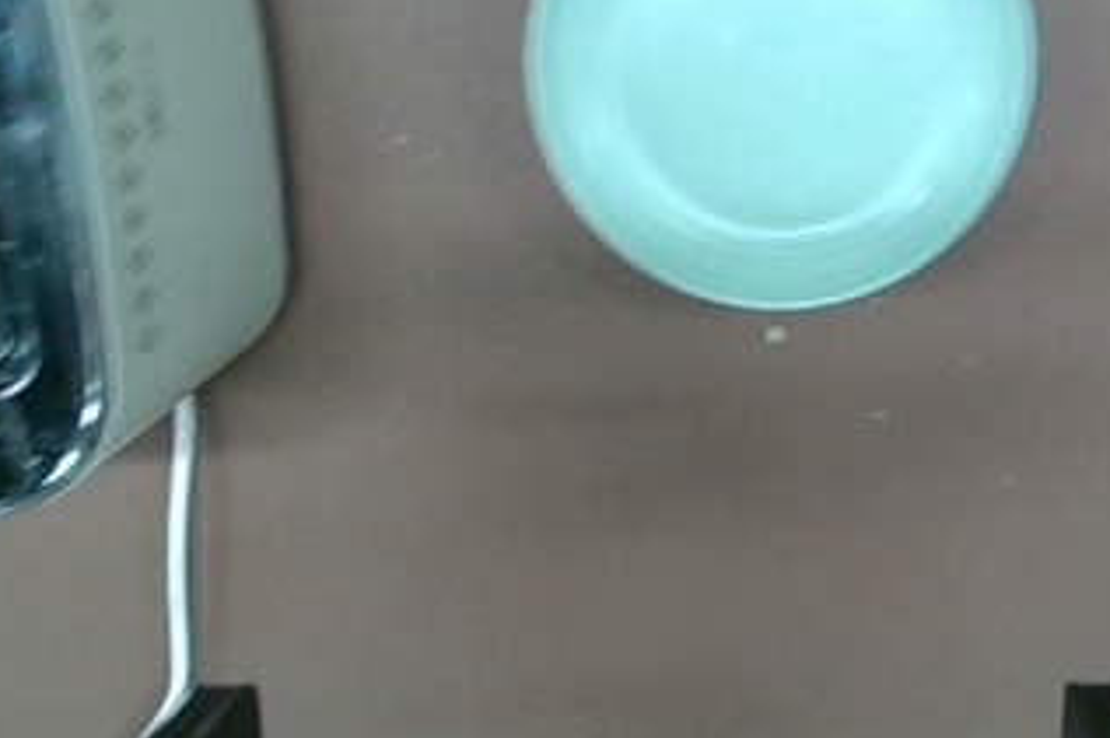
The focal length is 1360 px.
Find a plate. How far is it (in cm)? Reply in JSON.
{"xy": [779, 29], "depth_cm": 55.0}
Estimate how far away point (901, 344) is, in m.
0.582
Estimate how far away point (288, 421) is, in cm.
59.1
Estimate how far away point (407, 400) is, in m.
0.588
